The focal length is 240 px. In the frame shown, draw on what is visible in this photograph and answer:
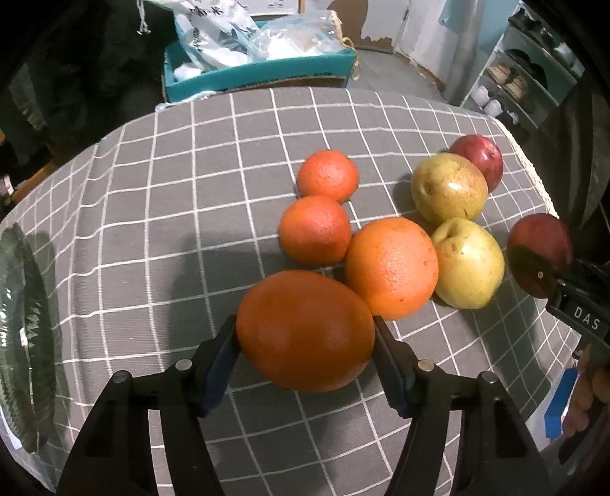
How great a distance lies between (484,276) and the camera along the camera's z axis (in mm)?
119

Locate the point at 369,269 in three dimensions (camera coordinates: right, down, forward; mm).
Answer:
(35, 6, 120)

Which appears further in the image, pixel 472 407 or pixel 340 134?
pixel 340 134

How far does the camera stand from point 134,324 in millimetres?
120

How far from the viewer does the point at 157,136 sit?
0.170 meters

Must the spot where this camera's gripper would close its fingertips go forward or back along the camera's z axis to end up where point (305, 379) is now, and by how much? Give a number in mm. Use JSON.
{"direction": "back", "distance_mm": 48}

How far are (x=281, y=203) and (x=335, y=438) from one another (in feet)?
0.570

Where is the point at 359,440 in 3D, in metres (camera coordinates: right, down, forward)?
(0.037, 0.121, 0.116)

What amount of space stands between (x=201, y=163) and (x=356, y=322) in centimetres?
17.3

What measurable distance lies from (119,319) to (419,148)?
12.43 inches

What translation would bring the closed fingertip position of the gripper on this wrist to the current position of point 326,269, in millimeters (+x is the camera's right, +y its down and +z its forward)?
(16, -27, 32)

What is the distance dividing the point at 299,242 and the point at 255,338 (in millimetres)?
64

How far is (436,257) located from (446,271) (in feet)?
0.054

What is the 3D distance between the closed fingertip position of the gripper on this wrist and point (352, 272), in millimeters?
38

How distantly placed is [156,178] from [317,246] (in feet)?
0.484

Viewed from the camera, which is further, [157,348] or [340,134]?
[340,134]

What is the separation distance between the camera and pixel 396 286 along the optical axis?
11.5 centimetres

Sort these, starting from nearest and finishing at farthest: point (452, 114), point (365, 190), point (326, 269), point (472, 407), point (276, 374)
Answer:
point (472, 407) → point (276, 374) → point (326, 269) → point (365, 190) → point (452, 114)

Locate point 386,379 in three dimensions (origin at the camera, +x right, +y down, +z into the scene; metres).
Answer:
(0.032, 0.047, 0.078)

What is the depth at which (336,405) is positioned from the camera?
0.423 ft

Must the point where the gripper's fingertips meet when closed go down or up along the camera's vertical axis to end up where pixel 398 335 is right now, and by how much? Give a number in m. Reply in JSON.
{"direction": "down", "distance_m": 0.022}

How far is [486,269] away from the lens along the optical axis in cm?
11.8

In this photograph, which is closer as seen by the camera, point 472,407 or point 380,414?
point 472,407

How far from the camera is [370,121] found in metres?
0.210

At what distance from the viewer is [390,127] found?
0.214 metres

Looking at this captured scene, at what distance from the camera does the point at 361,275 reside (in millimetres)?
123

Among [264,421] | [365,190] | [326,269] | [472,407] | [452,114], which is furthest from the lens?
[452,114]
